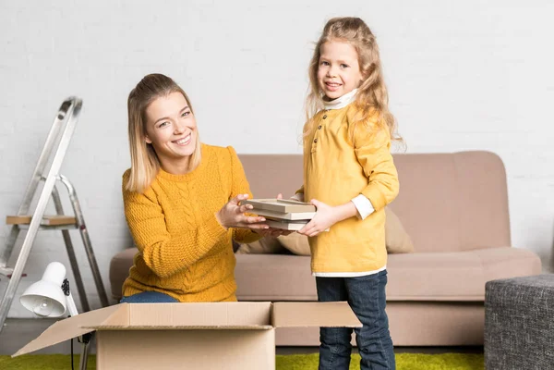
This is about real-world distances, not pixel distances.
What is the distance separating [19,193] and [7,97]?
0.55 meters

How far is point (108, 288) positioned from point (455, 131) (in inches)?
84.1

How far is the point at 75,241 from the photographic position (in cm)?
377

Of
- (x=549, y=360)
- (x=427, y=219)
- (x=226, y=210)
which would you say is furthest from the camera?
(x=427, y=219)

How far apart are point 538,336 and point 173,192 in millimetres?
1234

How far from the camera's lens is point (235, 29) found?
360 cm

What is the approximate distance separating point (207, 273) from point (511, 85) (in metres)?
2.41

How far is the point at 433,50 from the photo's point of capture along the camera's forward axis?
11.7 feet

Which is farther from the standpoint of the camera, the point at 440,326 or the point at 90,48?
the point at 90,48

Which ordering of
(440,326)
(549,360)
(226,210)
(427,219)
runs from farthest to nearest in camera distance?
(427,219) > (440,326) > (549,360) > (226,210)

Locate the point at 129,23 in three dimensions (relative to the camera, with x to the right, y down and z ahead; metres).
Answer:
(-0.82, -0.90, 3.63)

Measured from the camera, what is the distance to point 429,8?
11.7 ft

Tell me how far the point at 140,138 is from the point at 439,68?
2219mm

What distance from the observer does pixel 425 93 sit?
11.8 ft

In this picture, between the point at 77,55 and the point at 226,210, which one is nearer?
the point at 226,210

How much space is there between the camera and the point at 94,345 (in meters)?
3.00

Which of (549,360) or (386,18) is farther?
(386,18)

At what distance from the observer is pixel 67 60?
12.1 feet

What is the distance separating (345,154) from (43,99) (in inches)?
98.6

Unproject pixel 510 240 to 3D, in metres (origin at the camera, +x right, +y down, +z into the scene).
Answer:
(1.16, 0.28, 3.24)

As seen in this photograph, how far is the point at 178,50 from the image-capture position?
3.62 m

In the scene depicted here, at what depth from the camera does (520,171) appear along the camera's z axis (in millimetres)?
3592

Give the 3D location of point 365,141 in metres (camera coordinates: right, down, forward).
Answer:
(0.23, -0.12, 1.72)
